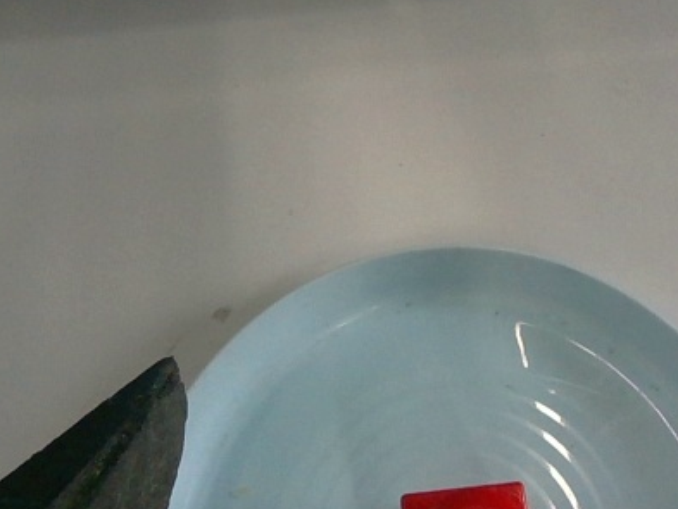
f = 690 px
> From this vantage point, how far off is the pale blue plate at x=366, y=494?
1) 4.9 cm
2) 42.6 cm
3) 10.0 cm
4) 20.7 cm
4
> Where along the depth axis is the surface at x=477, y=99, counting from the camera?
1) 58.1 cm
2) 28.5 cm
2
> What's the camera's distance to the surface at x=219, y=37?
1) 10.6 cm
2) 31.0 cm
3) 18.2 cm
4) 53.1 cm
2
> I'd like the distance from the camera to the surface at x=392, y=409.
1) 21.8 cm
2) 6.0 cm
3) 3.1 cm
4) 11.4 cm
1
